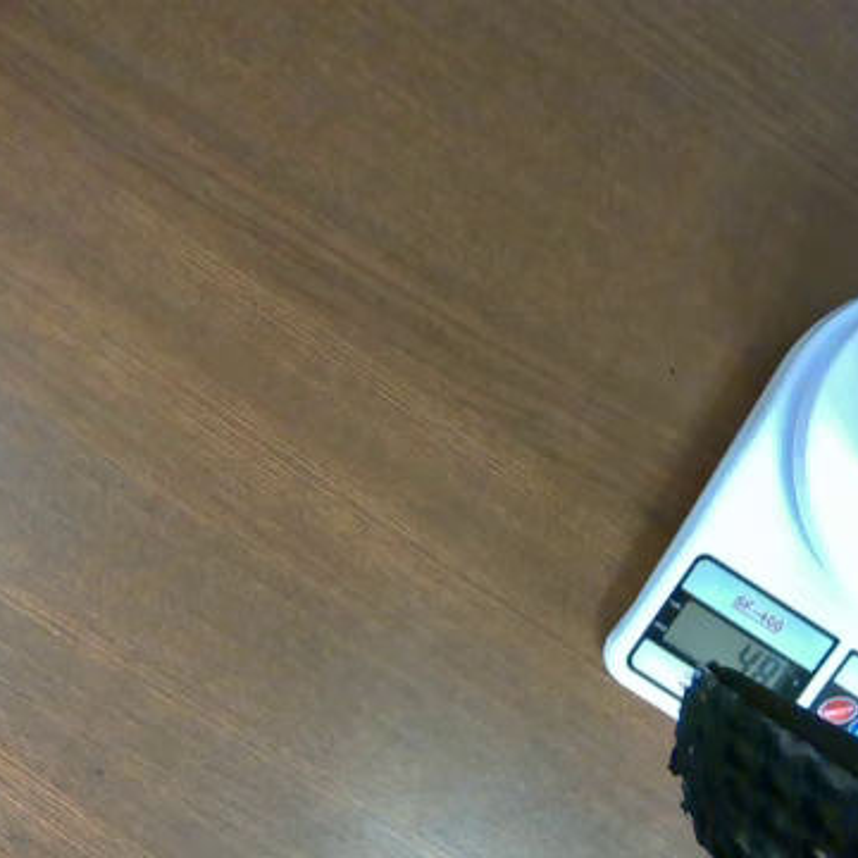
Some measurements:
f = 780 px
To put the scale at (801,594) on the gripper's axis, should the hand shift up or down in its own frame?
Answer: down
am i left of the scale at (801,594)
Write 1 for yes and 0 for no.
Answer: 1
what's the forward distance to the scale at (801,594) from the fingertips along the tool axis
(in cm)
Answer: 17.7 cm
